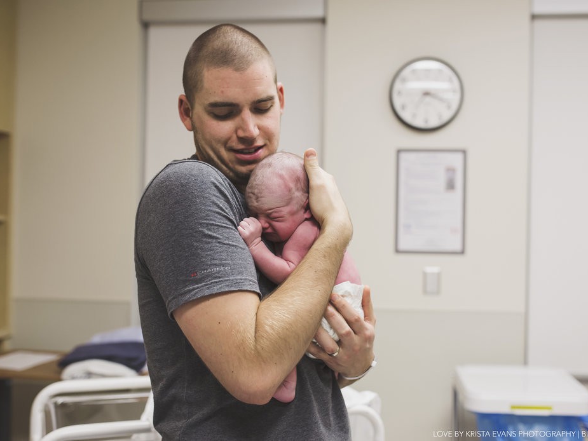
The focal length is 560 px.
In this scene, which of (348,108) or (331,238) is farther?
(348,108)

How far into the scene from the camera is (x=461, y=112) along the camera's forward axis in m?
2.75

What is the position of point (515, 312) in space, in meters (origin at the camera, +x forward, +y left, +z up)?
(2.72, -1.08, -0.45)

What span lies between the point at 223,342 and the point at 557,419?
1.91m

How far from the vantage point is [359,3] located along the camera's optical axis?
277 cm

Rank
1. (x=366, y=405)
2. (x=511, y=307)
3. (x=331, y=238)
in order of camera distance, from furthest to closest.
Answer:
(x=511, y=307)
(x=366, y=405)
(x=331, y=238)

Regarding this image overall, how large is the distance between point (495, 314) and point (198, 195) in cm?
230

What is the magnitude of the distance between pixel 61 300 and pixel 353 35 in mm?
2053

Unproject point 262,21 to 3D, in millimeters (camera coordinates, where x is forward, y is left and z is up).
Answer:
(2877, 165, 1034)

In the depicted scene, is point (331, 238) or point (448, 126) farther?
point (448, 126)

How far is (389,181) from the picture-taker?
9.10 feet

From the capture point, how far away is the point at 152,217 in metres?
0.81

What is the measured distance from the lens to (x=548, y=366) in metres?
2.74

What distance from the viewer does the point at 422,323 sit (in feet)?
9.02

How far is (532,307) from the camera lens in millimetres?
2778

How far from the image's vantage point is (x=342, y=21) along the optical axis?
278cm

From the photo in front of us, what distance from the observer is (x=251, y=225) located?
90cm

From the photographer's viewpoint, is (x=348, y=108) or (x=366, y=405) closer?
(x=366, y=405)

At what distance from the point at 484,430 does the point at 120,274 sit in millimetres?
1879

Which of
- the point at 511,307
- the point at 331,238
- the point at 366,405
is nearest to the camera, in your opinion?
the point at 331,238

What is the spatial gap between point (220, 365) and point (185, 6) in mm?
2526

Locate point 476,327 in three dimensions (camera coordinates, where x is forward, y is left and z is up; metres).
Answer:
(2.73, -0.89, -0.53)

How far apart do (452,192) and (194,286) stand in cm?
223
